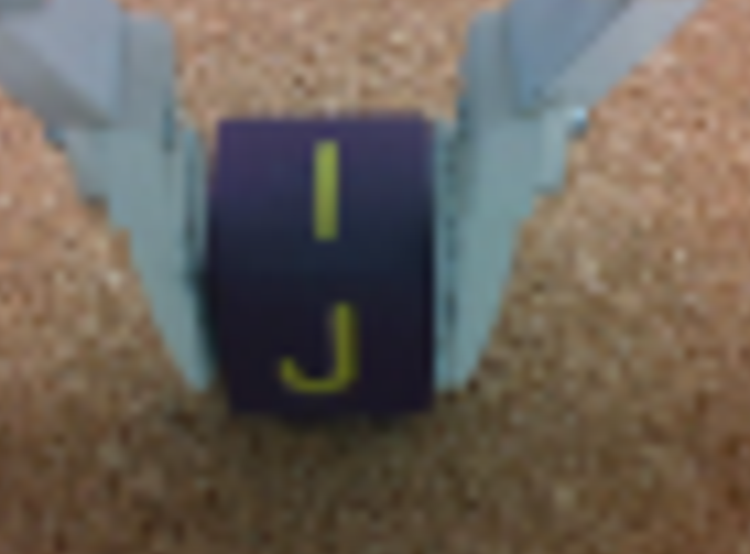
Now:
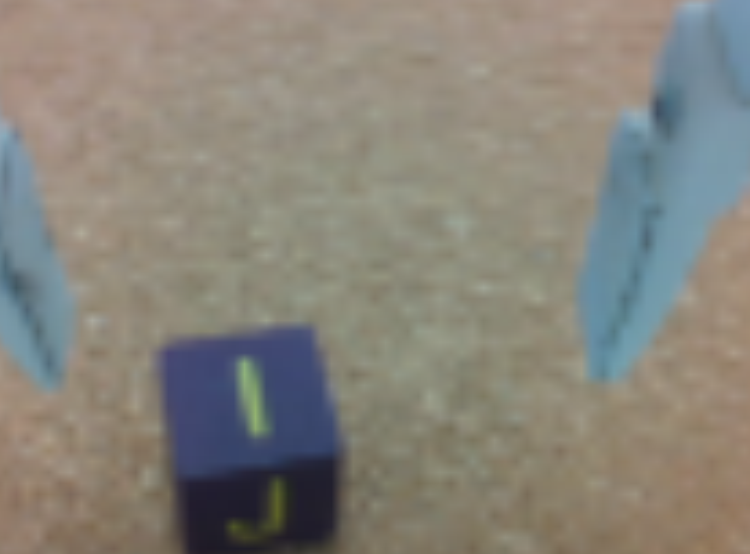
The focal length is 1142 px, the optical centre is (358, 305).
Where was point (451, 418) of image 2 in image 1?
[609, 292]
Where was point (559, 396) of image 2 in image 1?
out of view
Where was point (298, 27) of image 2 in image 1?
out of view
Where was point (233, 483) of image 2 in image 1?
[292, 317]
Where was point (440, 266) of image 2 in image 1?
[630, 104]
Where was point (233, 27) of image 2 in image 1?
out of view
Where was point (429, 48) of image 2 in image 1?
out of view
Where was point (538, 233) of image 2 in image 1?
out of view
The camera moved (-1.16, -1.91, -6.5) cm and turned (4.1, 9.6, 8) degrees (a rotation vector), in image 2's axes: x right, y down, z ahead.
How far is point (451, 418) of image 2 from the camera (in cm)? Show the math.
Same point in image 1: (609, 292)
Lens distortion: small
Without the rotation = (609, 292) rotated by (-4.1, -9.6, -8) degrees = (416, 352)
Shift in y = 352 - 418 = -66 px
Pixels from centre = 352 - 305 = 47 px
Depth = (focal length * move down - pixels from centre * move ahead) / shift = (1142 * (-1.91) - 47 * (-6.5)) / (-66) = (-2181.22 - (-305.5)) / (-66) = -1875.72 / (-66) = 28.4 cm
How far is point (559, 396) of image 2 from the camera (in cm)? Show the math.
Same point in image 1: out of view, so can't triangulate
Depth by eye ~ 29.1 cm
